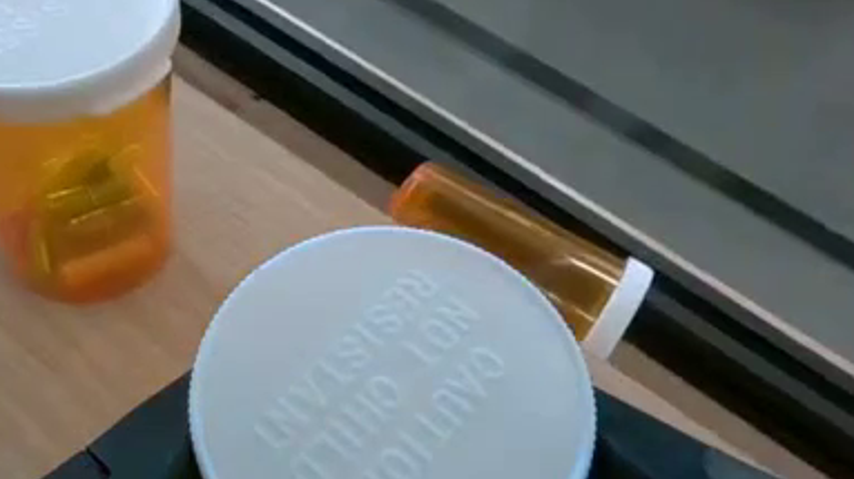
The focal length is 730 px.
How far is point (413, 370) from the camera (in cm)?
7.7
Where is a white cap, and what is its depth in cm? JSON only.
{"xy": [393, 413], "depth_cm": 7.5}
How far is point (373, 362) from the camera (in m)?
0.077
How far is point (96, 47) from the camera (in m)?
0.108
